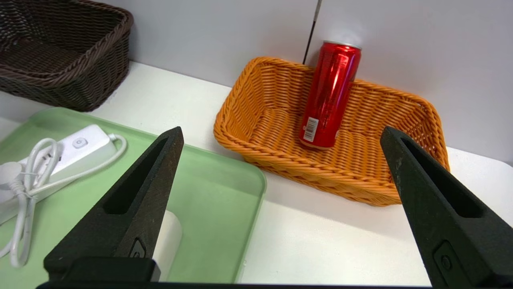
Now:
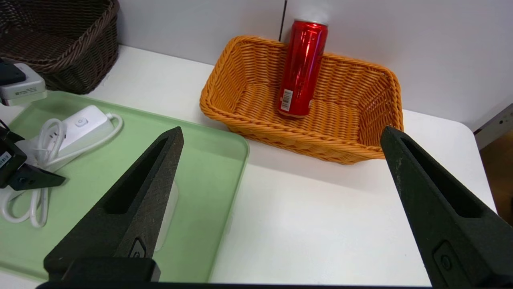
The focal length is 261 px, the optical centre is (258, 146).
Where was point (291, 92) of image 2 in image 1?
[316, 121]
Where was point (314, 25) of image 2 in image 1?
[346, 47]
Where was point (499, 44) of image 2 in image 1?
out of view
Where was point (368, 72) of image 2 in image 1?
[402, 102]
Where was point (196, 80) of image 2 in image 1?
[210, 101]
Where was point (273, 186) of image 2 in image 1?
[293, 229]
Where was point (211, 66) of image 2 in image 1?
[228, 88]
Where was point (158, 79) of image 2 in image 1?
[168, 99]
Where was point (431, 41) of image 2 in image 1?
[477, 71]
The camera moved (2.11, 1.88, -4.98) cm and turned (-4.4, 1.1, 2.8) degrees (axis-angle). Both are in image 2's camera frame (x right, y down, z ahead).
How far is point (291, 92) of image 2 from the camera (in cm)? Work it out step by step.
Match in image 1: (316, 121)
Lens distortion: small
Without the rotation = (316, 121) rotated by (4.4, -1.1, -2.8) degrees = (310, 98)
Disparity in x = 310 - 291 = 19 px
Pixels from centre = 310 - 258 = 52 px
Depth = (focal length * move right - pixels from centre * move ahead) / disparity = (261 * 2.11 - 52 * (-4.98)) / 19 = (550.71 - (-258.96)) / 19 = 809.67 / 19 = 42.6 cm
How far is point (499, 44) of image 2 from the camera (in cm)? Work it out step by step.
Match in image 1: out of view, so can't triangulate
Depth by eye: about 38.8 cm
